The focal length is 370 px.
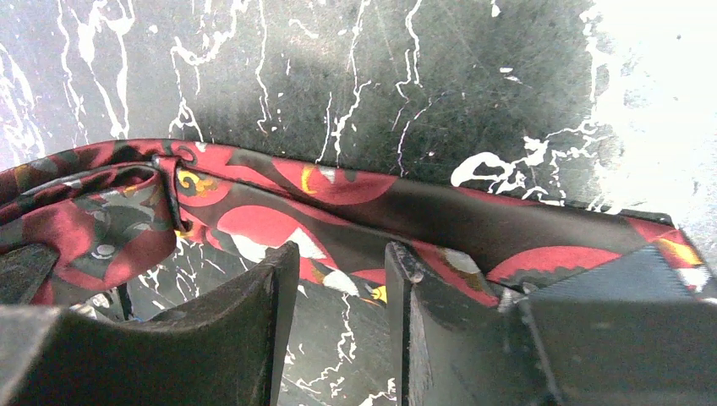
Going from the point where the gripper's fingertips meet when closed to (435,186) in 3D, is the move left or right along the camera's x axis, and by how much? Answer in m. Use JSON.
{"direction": "right", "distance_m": 0.037}

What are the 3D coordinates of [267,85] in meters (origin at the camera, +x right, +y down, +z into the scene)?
(-0.040, -0.053, 0.159)

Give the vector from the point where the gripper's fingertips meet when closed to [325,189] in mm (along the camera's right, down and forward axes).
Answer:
(-7, -25, 14)

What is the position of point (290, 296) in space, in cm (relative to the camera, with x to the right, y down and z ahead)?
(-2.5, 3.2, 13.3)

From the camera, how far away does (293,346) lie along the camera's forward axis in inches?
9.61

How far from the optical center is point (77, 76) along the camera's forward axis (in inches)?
8.44

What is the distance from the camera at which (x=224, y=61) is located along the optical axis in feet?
0.536

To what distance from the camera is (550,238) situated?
129 mm

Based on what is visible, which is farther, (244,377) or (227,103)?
(227,103)

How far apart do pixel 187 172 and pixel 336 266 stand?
0.091m

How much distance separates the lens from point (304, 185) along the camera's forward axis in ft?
0.547

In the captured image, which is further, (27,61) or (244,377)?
(27,61)

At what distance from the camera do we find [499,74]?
0.388 ft

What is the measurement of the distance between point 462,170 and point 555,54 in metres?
0.047

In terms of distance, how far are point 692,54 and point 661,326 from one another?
10.2 centimetres

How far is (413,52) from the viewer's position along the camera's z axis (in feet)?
0.415

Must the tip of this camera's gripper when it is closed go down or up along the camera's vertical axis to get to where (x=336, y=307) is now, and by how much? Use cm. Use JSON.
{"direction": "down", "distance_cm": 3.9}

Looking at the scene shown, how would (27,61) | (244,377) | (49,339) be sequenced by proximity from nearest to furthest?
(49,339), (244,377), (27,61)

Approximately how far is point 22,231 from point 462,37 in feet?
0.620

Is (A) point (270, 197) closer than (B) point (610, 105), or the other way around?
(B) point (610, 105)

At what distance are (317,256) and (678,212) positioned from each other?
0.136 m

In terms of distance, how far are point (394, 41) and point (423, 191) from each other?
56 millimetres

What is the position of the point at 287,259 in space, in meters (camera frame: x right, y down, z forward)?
(-0.025, 0.018, 0.126)

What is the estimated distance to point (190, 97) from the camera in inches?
7.17

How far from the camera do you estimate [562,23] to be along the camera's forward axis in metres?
0.105

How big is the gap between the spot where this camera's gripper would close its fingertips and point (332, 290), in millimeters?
59

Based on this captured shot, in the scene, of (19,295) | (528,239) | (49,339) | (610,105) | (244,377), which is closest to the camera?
(49,339)
